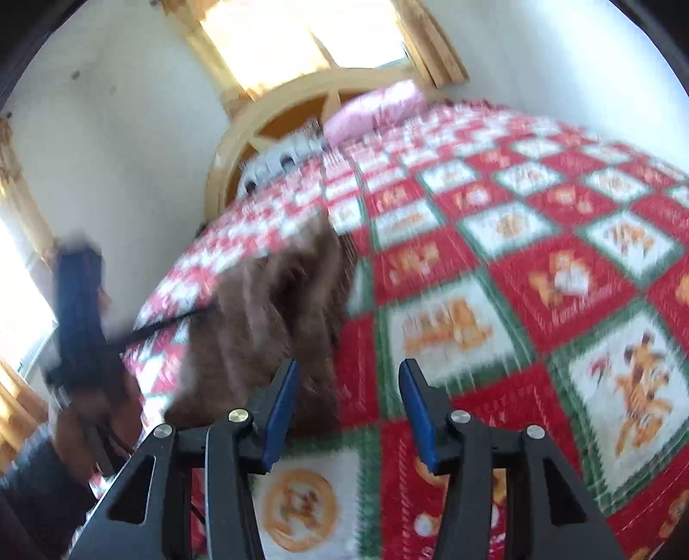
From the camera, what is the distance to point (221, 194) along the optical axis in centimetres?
168.9

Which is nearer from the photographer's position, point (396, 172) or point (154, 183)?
point (396, 172)

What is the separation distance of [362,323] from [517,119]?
2.408 ft

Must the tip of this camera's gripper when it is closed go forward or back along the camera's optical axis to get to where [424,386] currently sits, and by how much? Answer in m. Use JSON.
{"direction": "back", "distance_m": 0.038}

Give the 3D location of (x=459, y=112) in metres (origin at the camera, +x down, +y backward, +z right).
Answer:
(-0.731, -0.795, 0.448)

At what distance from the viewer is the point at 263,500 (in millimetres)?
116

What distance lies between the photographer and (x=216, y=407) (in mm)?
160

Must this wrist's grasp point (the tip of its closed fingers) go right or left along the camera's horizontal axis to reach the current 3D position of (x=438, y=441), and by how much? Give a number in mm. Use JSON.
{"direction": "right", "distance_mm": 26}

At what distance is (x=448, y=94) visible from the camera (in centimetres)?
126.1

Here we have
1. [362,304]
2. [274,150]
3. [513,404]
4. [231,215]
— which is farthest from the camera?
[274,150]

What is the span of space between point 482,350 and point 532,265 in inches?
3.32

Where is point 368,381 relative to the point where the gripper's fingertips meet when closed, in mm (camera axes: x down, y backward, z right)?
(15, -27, 13)

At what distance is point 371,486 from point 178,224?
2.36 m

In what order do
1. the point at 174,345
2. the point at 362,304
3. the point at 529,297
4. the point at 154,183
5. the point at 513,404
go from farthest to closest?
the point at 154,183 > the point at 174,345 > the point at 362,304 > the point at 529,297 > the point at 513,404

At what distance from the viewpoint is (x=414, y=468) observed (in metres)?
0.10

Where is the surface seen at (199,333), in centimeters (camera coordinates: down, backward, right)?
(3.1, -19.7, -12.3)

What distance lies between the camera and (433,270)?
213 mm

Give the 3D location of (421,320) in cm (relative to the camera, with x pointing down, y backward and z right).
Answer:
(1.6, -17.4, 5.1)

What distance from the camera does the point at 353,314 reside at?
214 millimetres

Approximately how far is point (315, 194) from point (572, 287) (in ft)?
1.97

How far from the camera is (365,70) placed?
116.9cm

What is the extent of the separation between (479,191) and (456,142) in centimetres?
30.0

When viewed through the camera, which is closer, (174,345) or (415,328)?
(415,328)

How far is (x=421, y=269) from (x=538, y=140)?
1.377 feet

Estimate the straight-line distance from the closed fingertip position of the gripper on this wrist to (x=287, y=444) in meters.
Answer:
0.07

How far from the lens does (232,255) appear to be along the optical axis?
0.56 metres

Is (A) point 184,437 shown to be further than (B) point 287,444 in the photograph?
No
